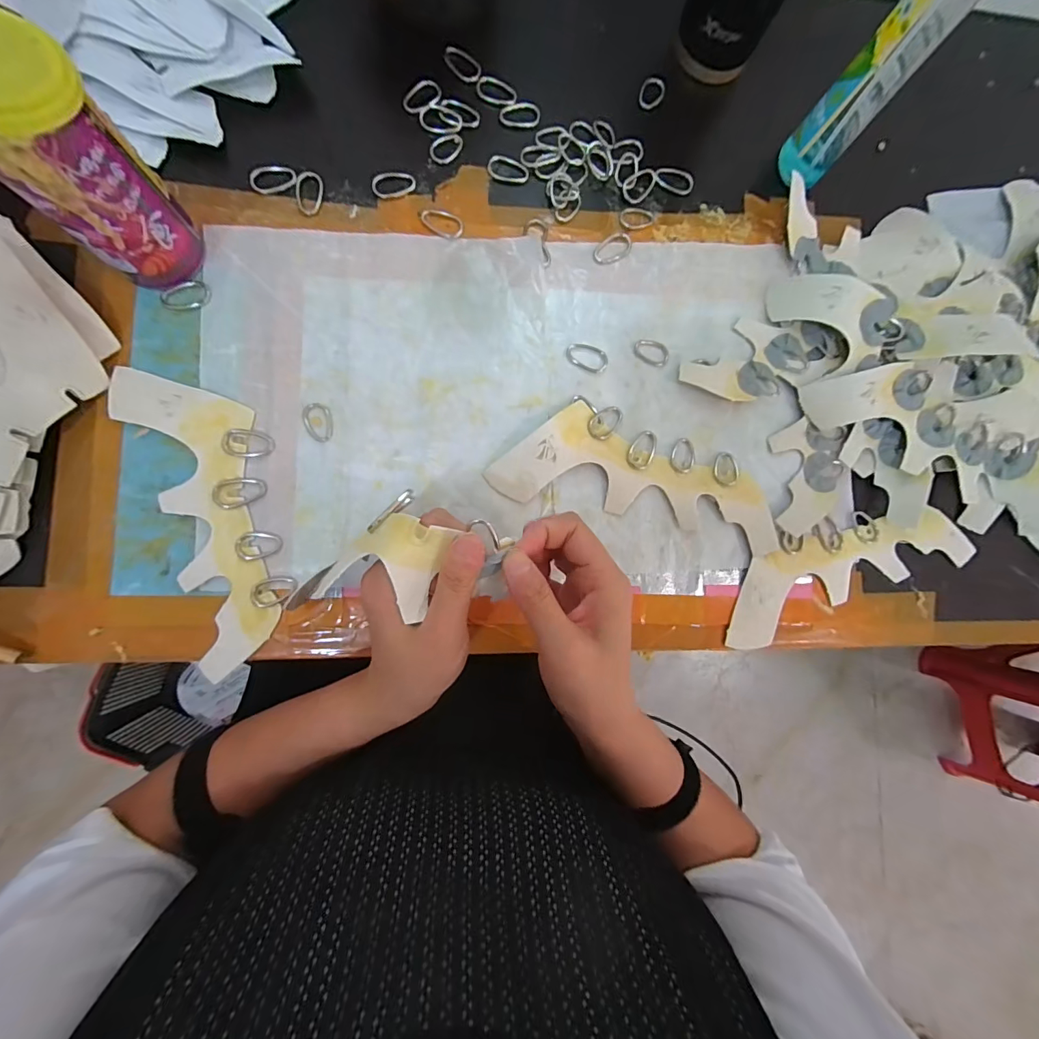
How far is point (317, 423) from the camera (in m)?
0.33
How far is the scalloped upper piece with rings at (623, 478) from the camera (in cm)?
34.8
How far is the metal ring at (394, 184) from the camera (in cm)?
35.0
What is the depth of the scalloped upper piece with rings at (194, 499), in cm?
31.8
